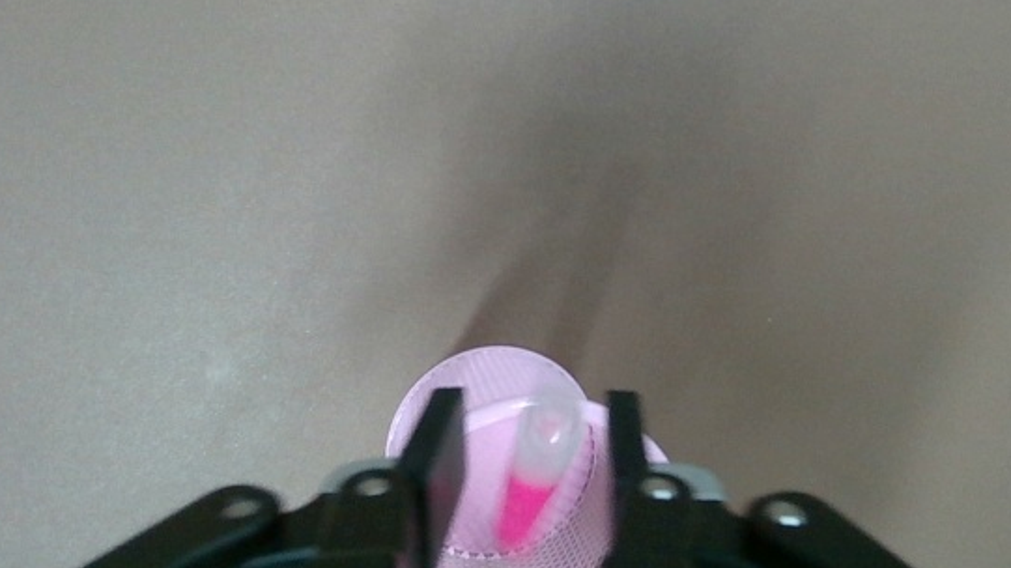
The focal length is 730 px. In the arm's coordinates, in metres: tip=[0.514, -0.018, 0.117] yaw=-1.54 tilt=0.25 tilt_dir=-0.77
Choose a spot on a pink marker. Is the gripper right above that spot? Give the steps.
Pink marker: at (550, 432)
Where the gripper would land: (521, 431)
Offset right in the image ≈ 0.008 m
Offset up in the image ≈ -0.001 m
Image right, in the arm's axes = (cos(yaw), sin(yaw)) = (cos(-1.54), sin(-1.54)) = (0.031, -1.000)
Image up, in the arm's axes = (-sin(yaw), cos(yaw)) = (1.000, 0.031)
Move = offset right × image right + offset up × image up = 0.008 × (0.031, -1.000) + (-0.001) × (1.000, 0.031) = (-0.001, -0.008) m
Target = tip + move = (0.514, -0.018) + (-0.001, -0.008) = (0.513, -0.026) m
Length of the move = √((-0.001)² + (-0.008)²) = 0.008 m
Lined up (within 0.02 m)? 0.008 < 0.02, so yes
